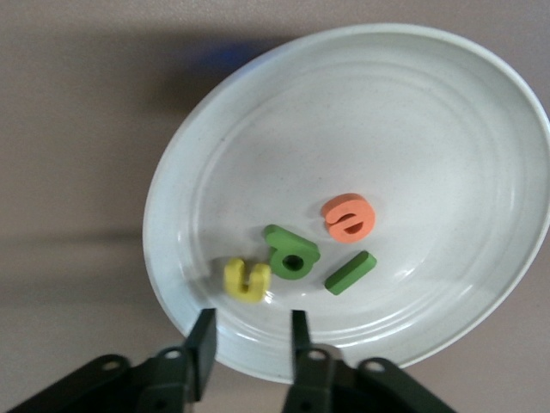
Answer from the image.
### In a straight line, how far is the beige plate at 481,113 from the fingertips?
14.7cm

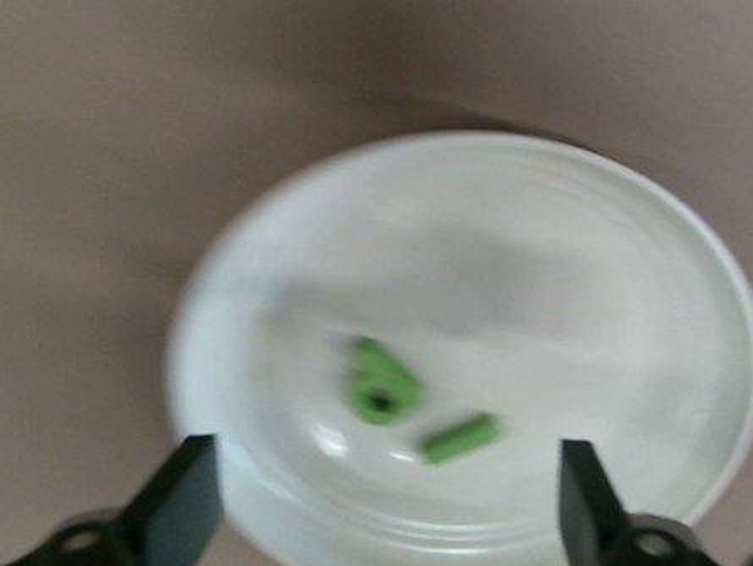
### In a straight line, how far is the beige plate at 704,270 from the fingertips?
11.5cm

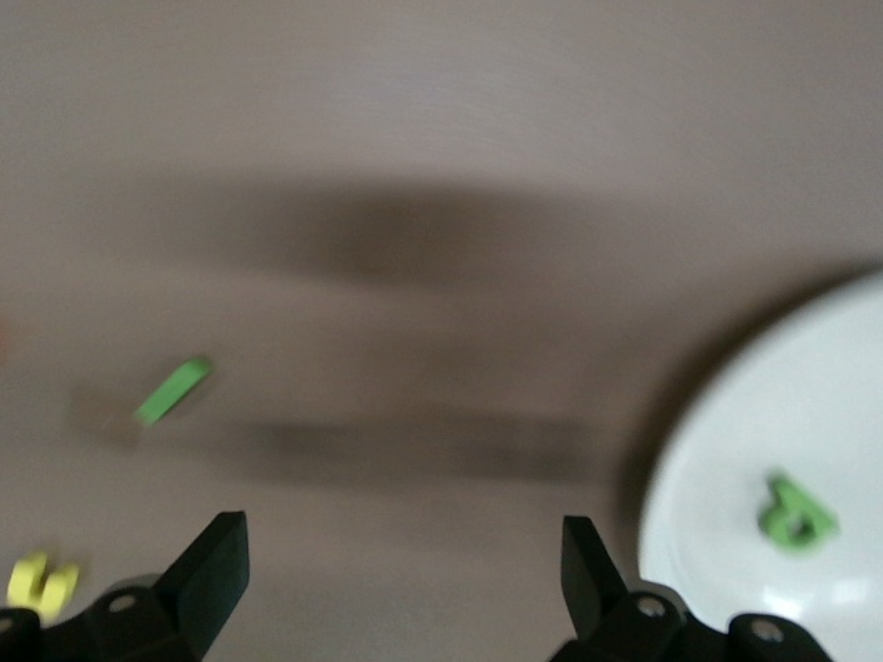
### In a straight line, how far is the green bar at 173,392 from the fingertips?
10.6cm

